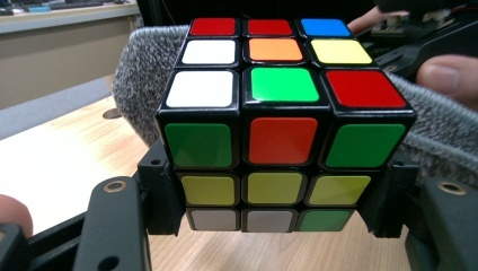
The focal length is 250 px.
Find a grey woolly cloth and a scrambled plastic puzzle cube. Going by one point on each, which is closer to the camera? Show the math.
Grey woolly cloth: at (440, 142), depth: about 11.1 cm
Scrambled plastic puzzle cube: at (285, 117), depth: about 6.2 cm
Comparison: 6.2 < 11.1
Closer to the camera: scrambled plastic puzzle cube
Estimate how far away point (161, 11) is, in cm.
139.0
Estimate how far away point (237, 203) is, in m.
0.09
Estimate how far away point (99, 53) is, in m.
1.59
